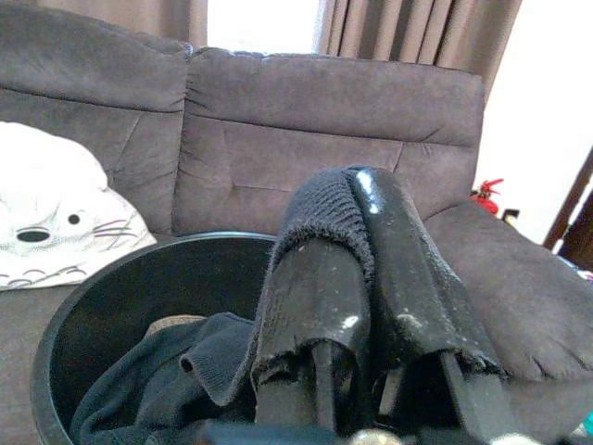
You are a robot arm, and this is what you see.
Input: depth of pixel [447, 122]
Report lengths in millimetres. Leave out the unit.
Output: 1090
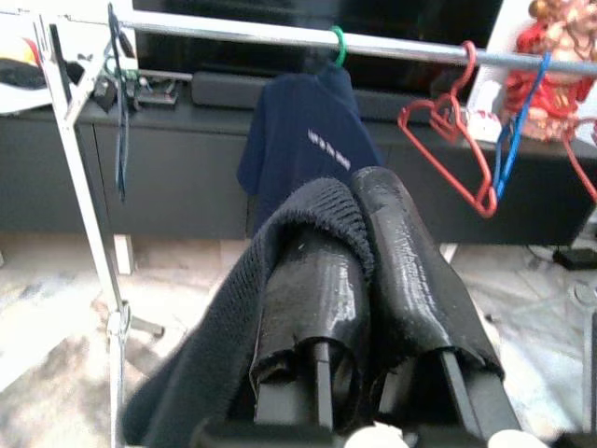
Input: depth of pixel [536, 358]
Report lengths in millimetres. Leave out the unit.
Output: 1213
